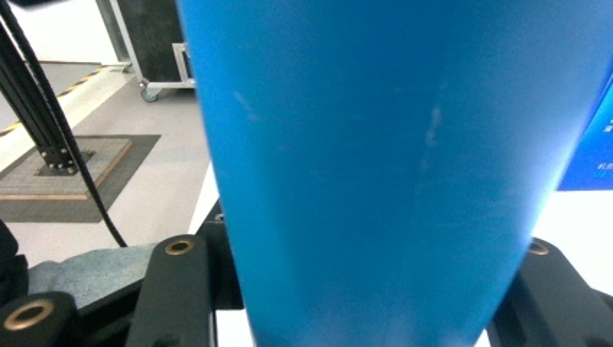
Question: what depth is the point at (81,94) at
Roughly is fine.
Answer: 1.95 meters

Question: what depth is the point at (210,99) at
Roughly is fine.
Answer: 0.04 meters

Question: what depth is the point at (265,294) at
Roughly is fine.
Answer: 0.06 meters

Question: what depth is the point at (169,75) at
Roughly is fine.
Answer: 1.80 meters

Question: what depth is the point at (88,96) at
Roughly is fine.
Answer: 1.93 meters

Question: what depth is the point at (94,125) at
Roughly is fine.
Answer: 1.64 meters

